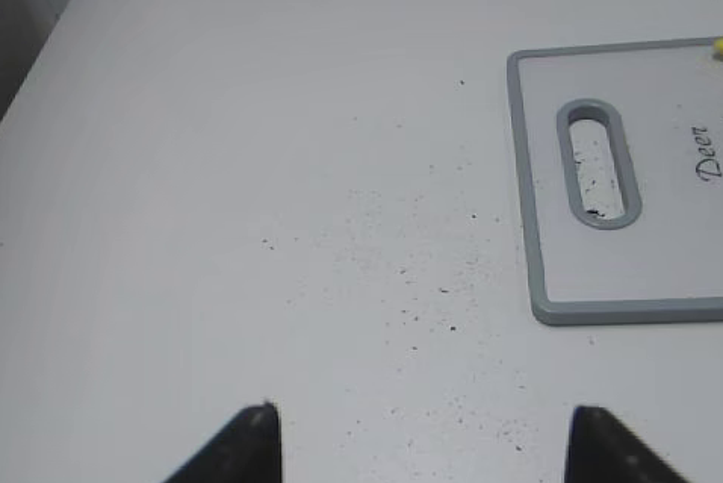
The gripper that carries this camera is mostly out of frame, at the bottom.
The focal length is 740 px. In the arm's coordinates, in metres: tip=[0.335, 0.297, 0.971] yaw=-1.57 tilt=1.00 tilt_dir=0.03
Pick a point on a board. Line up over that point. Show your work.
Board: at (678, 264)
Going straight down, the gripper lands: below the picture
Error right in the picture ≈ 0.131 m
Error up in the picture ≈ 0.194 m
Picture right, in the arm's axes = (cos(yaw), sin(yaw)) = (cos(-1.57), sin(-1.57)) = (0.001, -1.000)
Picture up, in the arm's axes = (-sin(yaw), cos(yaw)) = (1.000, 0.001)
Move = error right × picture right + error up × picture up = 0.131 × (0.001, -1.000) + 0.194 × (1.000, 0.001) = (0.194, -0.131) m
Goal = tip + move = (0.335, 0.297) + (0.194, -0.131) = (0.529, 0.166) m
Length of the move = √(0.194² + (-0.131)²) = 0.234 m
Lined up already (within 0.02 m)? 0.234 ≥ 0.02, so no
